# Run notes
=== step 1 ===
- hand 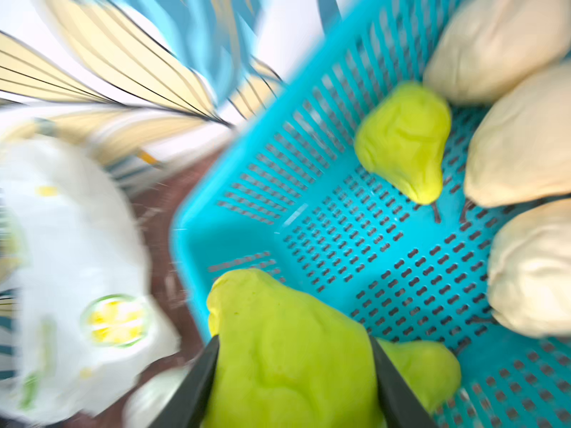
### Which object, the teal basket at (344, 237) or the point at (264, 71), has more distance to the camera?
point at (264, 71)

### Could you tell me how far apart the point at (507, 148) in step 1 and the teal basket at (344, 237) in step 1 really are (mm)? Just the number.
143

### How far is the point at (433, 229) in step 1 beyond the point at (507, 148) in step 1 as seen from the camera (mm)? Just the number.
61

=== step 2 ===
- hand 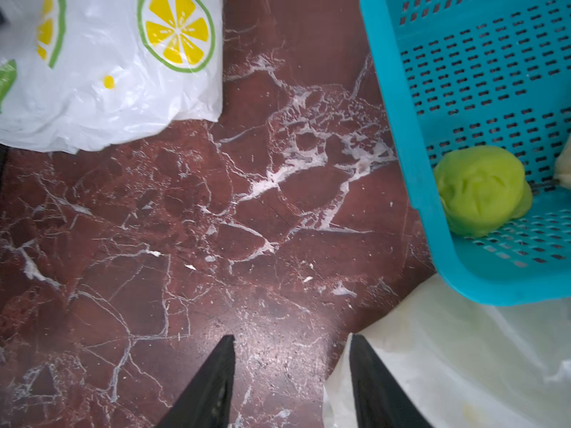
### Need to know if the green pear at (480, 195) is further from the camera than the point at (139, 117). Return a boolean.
false

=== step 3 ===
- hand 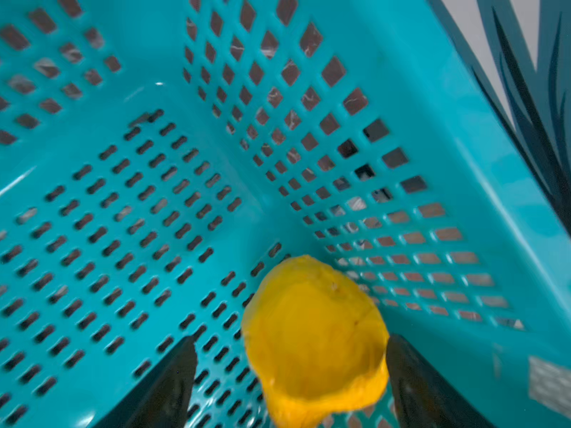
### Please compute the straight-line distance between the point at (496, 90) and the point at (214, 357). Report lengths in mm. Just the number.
272

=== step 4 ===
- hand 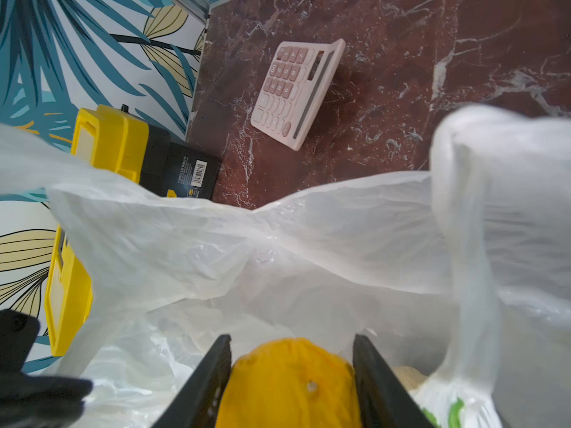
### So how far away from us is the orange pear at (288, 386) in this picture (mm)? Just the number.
80

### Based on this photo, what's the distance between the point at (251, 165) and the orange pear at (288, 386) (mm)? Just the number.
337

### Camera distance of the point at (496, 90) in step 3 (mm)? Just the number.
185

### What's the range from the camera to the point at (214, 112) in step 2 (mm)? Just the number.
269

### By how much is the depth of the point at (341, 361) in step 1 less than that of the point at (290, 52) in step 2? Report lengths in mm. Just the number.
202

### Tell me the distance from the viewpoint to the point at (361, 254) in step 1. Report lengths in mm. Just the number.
240

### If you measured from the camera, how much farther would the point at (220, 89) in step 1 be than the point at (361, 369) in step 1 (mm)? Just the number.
226

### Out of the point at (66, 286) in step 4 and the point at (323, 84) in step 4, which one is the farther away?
point at (66, 286) in step 4

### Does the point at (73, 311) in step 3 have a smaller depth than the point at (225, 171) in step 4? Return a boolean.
true

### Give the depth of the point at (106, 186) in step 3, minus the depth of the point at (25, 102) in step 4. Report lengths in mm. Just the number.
-277

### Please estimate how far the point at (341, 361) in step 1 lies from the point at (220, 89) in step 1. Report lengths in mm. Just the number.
313

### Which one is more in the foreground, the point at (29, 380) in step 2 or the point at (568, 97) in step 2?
point at (568, 97) in step 2

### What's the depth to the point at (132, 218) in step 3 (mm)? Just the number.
133

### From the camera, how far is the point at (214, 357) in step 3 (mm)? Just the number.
141

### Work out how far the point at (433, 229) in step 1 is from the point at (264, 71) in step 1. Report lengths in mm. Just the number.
249

